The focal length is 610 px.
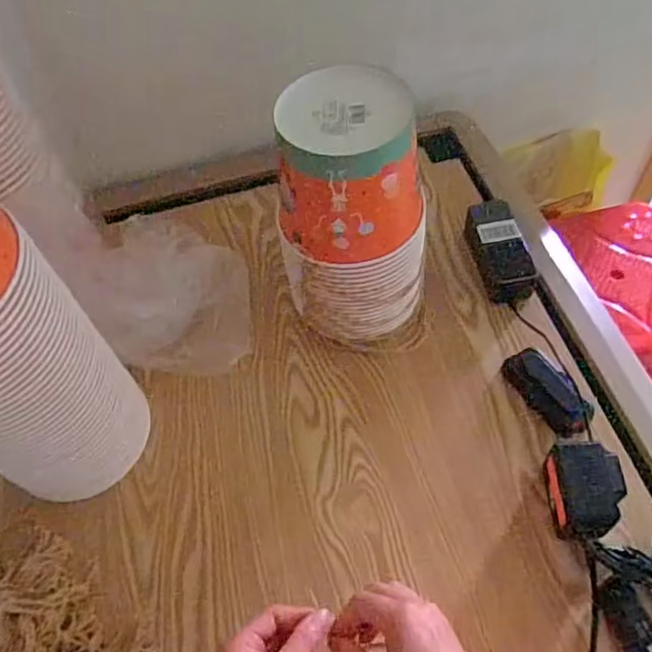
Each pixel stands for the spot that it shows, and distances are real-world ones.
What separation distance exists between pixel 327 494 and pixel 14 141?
1.554 ft

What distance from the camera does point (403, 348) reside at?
72.3cm

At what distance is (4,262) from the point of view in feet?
1.412

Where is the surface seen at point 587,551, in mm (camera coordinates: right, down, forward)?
(242, 208, 562)

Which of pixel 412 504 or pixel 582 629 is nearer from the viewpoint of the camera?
pixel 582 629

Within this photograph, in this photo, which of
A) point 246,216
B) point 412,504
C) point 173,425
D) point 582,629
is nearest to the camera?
point 582,629

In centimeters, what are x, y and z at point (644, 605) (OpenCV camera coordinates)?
(28.1, 24.7, 53.8)

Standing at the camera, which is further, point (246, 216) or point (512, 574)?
point (246, 216)

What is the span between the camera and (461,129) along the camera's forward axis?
946mm

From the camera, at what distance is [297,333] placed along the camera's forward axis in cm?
74.4

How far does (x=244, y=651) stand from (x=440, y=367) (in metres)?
0.393

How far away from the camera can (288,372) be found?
2.356 ft

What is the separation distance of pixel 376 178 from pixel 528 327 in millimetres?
290

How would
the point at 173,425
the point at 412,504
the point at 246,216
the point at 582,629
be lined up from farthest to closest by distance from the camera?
the point at 246,216, the point at 173,425, the point at 412,504, the point at 582,629

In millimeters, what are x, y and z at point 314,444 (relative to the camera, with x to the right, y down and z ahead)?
(-13, 131, 670)

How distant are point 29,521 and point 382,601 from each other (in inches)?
16.18

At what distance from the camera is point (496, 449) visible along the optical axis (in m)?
0.650

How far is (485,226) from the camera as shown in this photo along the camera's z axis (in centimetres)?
75.8

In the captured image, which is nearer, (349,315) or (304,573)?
(304,573)

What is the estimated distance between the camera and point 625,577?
1.801 ft

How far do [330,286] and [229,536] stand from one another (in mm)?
279

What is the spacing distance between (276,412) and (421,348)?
187mm

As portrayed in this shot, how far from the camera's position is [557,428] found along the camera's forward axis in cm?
64.6
